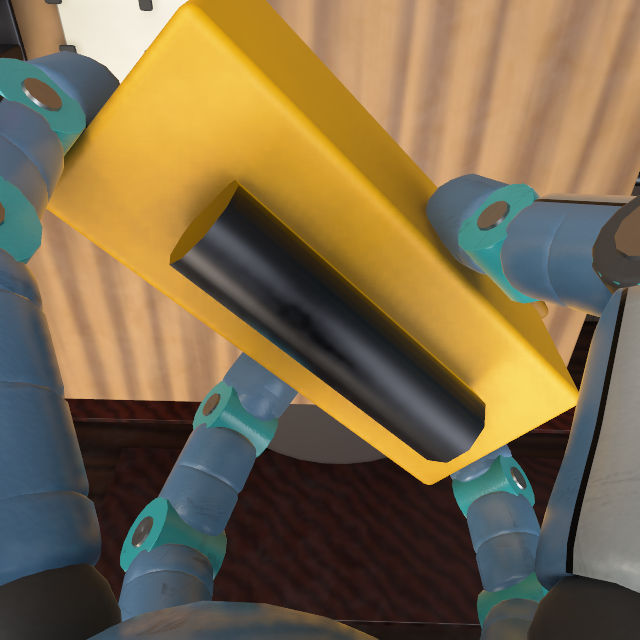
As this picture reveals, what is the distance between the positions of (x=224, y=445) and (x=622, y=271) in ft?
0.269

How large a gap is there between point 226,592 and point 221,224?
103.4 centimetres

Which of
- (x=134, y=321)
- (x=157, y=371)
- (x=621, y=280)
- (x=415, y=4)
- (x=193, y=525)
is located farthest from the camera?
(x=157, y=371)

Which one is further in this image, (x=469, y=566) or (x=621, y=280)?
(x=469, y=566)

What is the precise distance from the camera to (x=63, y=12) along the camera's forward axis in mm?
420

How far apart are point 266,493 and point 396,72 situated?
89.4 cm

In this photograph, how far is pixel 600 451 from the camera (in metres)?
0.050

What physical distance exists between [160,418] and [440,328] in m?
1.273

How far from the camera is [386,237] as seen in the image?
92 mm

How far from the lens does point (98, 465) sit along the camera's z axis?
47.40 inches

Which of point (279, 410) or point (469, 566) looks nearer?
point (279, 410)

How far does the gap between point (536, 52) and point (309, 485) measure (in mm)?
918

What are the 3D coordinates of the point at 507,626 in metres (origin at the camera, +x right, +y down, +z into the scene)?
(0.033, 0.054, 0.101)

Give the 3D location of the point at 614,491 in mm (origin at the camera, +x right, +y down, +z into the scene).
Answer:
(24, 14, 47)

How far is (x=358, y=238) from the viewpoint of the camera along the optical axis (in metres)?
0.092

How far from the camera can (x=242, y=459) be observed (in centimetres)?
11.8

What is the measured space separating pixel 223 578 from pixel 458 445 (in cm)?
101.6

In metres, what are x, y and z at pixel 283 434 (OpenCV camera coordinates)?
(-0.053, 0.168, 0.836)

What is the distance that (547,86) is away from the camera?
1.474 ft

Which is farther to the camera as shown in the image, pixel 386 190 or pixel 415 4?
pixel 415 4

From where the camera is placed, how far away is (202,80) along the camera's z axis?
78 millimetres

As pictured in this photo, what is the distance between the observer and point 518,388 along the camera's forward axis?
11.1 centimetres

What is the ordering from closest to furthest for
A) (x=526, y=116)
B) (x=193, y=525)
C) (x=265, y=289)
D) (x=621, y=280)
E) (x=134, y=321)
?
(x=621, y=280)
(x=265, y=289)
(x=193, y=525)
(x=526, y=116)
(x=134, y=321)
